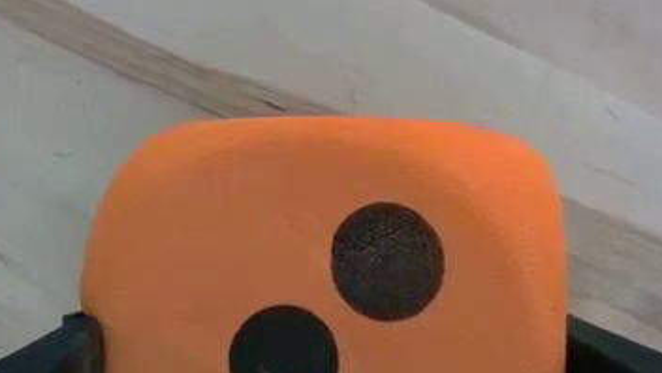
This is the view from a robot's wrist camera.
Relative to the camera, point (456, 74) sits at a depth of 18.0cm.
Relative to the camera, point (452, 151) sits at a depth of 9.3cm.
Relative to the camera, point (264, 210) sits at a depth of 9.4cm.
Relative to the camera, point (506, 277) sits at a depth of 9.3cm.
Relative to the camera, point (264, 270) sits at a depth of 9.5cm.
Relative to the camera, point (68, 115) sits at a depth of 17.6cm.
